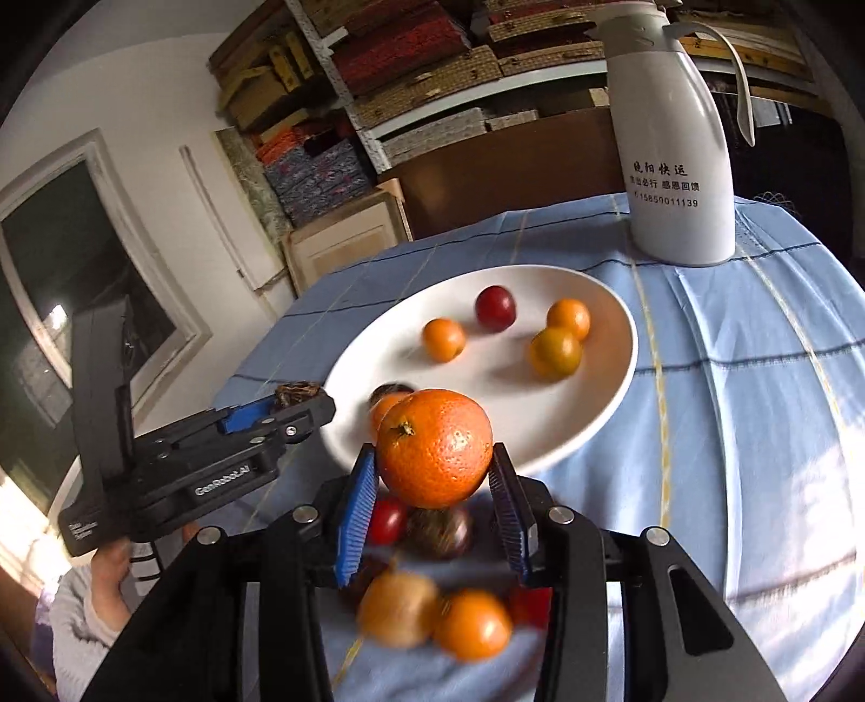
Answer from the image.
Q1. Is the orange fruit at <433, 442> more than 7.7 cm wide?
A1. no

Q2. The orange fruit at <433, 442> is the target. Which way does the tall white insulated jug at <674, 157> have to move in the image to reach it, right or left?
A2. left

Q3. The red fruit at <493, 305> doesn't move. Which way, right or left, does the tall white insulated jug at <674, 157> need to travel in the image to reach it?
A3. left

Q4. Assuming the orange fruit at <433, 442> stays put, should the red fruit at <493, 305> be carried down or up in the picture to reach it?
A4. down

